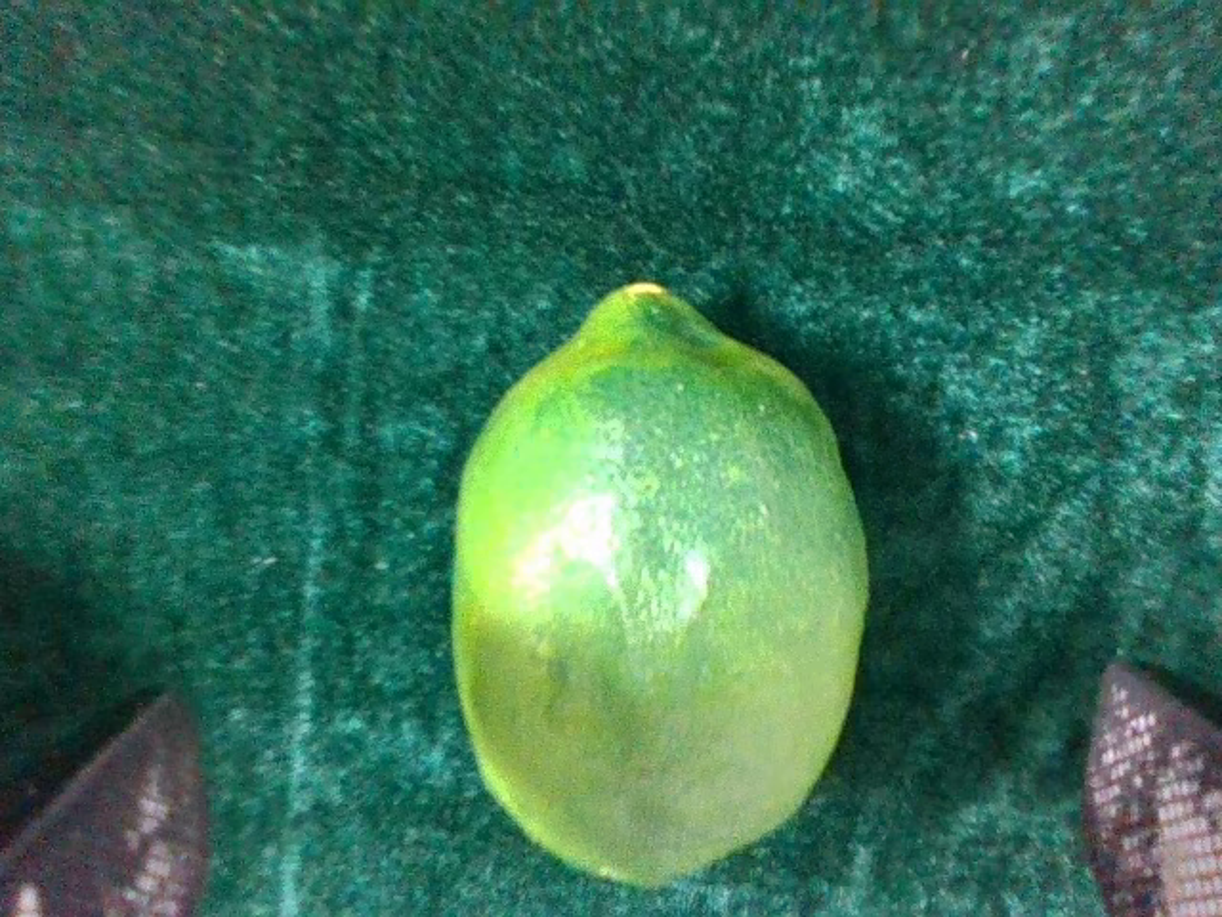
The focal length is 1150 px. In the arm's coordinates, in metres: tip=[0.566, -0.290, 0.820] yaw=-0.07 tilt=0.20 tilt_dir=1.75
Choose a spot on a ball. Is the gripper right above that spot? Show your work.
Ball: at (659, 591)
Spot straight below the gripper: (653, 662)
Error right in the image: about 0.000 m
Error up in the image: about 0.010 m
Image right, in the arm's axes = (cos(yaw), sin(yaw)) = (cos(-0.07), sin(-0.07)) = (0.998, -0.070)
Image up, in the arm's axes = (-sin(yaw), cos(yaw)) = (0.070, 0.998)
Move = error right * image right + error up * image up = 0.000 * (0.998, -0.070) + 0.010 * (0.070, 0.998) = (0.001, 0.010) m
New position = tip + move = (0.566, -0.290) + (0.001, 0.010) = (0.567, -0.280) m
Distance to move = sqrt(0.001^2 + 0.010^2) = 0.010 m
Lined up (within 0.02 m)? 0.010 < 0.02, so yes
